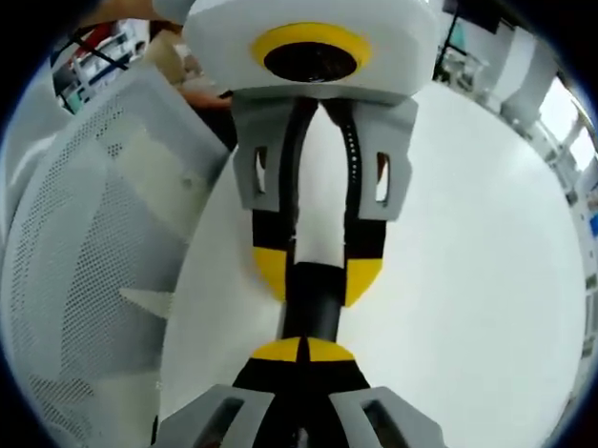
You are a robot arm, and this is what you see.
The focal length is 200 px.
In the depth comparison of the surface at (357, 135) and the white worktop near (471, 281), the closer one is the surface at (357, 135).
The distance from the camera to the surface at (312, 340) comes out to 3.9 inches.
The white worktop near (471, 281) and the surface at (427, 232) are 2.9 inches apart.
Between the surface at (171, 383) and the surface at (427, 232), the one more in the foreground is the surface at (171, 383).
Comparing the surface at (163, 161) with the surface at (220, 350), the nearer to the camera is the surface at (220, 350).
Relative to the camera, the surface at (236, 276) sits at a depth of 6.0 inches.
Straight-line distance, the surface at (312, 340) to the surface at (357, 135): 4.3 inches.
